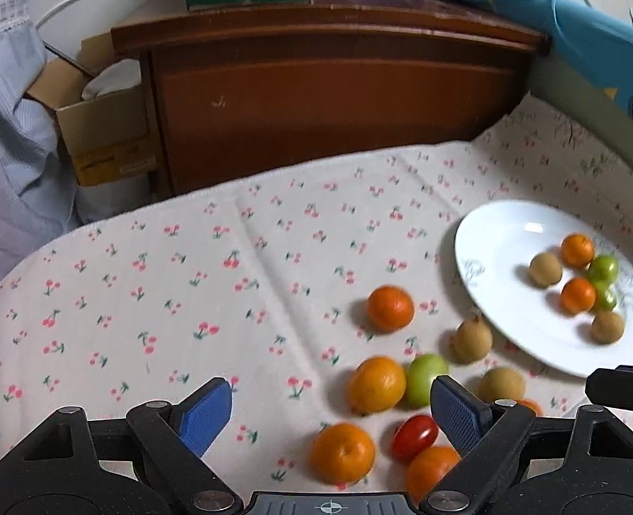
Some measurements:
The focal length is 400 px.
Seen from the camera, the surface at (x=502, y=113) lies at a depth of 18.6 inches.
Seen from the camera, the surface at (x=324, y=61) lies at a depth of 14.8 inches.
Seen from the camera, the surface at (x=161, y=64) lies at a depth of 13.1 inches.
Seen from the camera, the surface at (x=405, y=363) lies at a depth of 10.0 inches.
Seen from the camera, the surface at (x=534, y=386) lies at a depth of 9.3 inches.
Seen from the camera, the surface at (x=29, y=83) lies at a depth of 16.1 inches.
